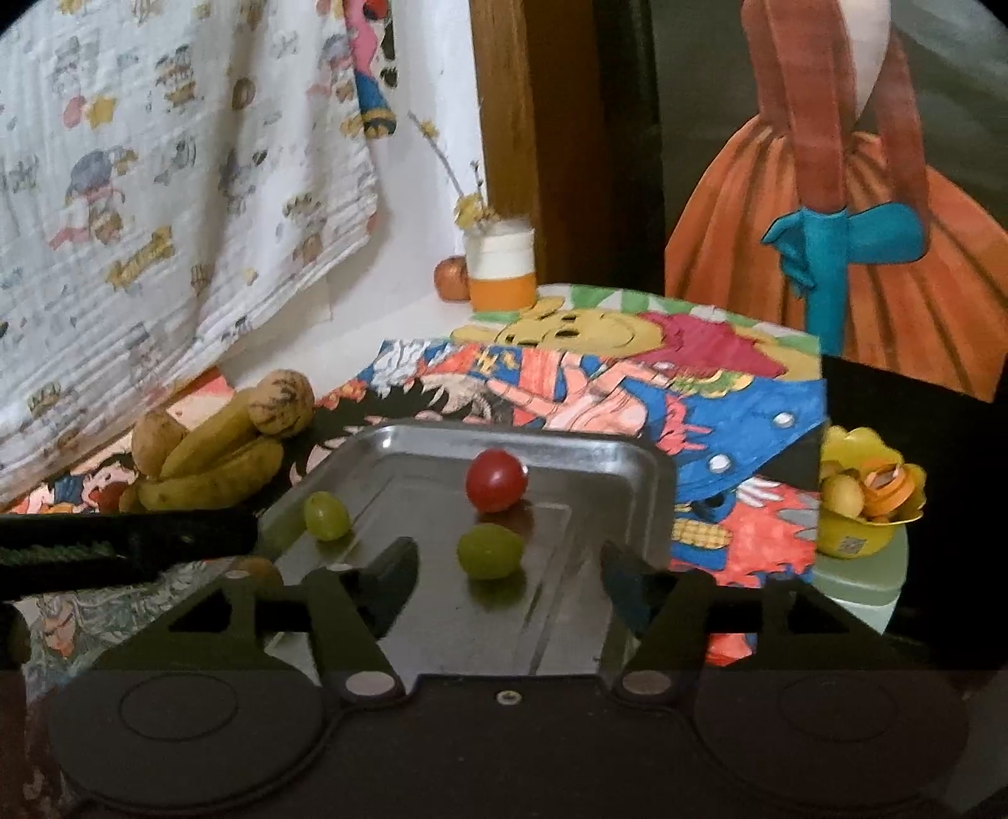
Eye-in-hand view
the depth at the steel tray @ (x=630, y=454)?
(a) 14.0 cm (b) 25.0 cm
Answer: (b)
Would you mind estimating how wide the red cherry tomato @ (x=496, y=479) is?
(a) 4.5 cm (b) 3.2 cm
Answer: (b)
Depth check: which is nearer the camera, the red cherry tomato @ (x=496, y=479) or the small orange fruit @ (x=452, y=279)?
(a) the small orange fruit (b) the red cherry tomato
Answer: (b)
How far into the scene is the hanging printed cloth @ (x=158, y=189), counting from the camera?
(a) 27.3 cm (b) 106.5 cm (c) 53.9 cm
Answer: (a)
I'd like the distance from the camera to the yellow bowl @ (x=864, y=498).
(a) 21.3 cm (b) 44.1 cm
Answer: (b)
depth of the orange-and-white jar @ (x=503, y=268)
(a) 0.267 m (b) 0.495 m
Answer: (b)
